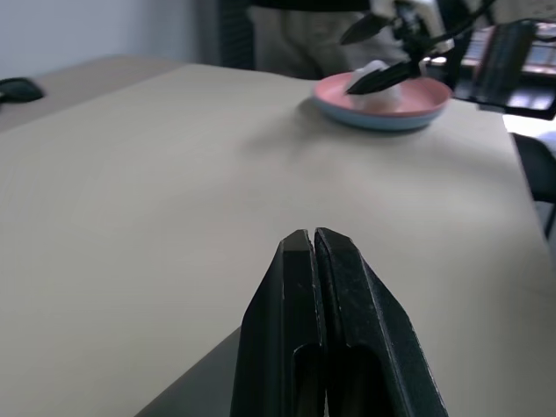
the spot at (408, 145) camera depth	42 cm
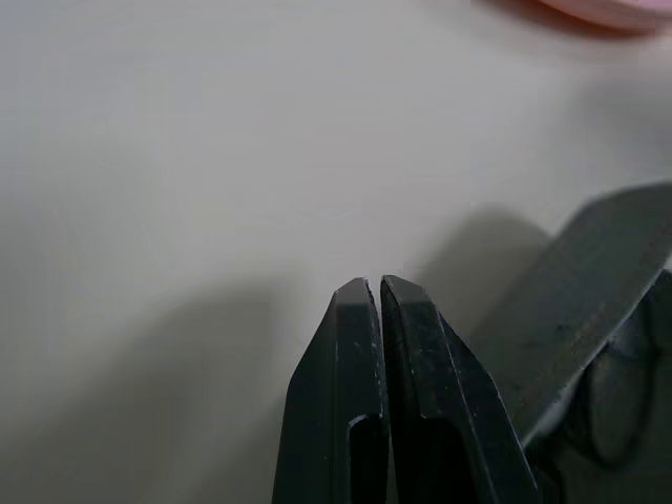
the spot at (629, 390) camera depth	12 cm
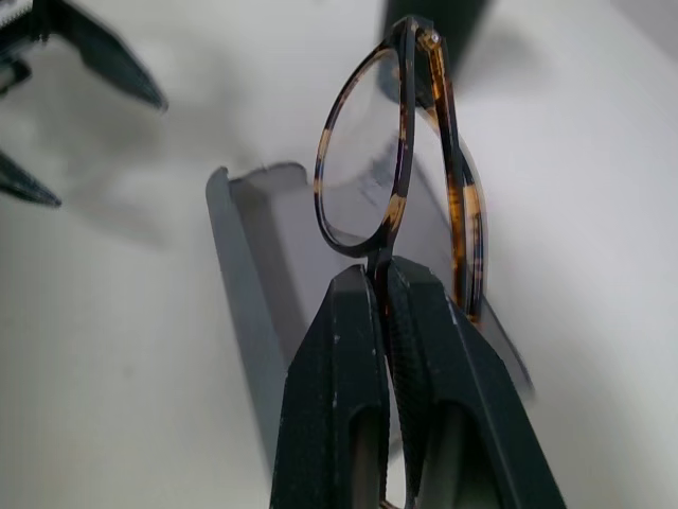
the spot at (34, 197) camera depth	21 cm
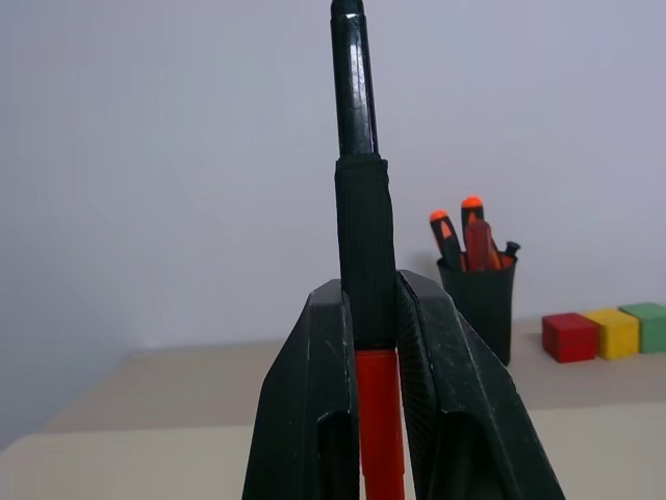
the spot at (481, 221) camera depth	42 cm
